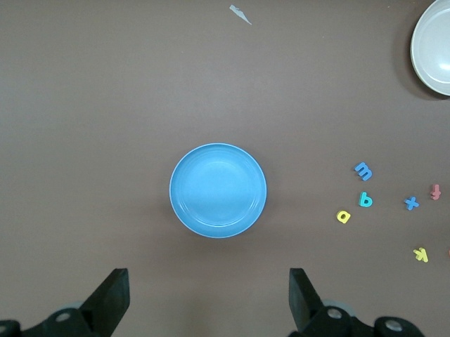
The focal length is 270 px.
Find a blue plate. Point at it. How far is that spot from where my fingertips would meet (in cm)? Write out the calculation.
Where the fingertips would meet: pixel (210, 274), depth: about 16.4 cm
Blue plate: pixel (218, 189), depth: about 57.4 cm
Ahead = object depth - fingertip depth = 57.4 - 16.4 = 41.0 cm
Right of the fingertips: about -0.8 cm
Down from the fingertips: about -2.5 cm
Distance = sqrt(ahead^2 + right^2 + down^2) = sqrt(41.0^2 + (-0.8)^2 + (-2.5)^2) = 41.1 cm
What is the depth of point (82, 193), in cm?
58.1
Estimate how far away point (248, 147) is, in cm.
57.1
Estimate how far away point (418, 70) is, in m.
0.530
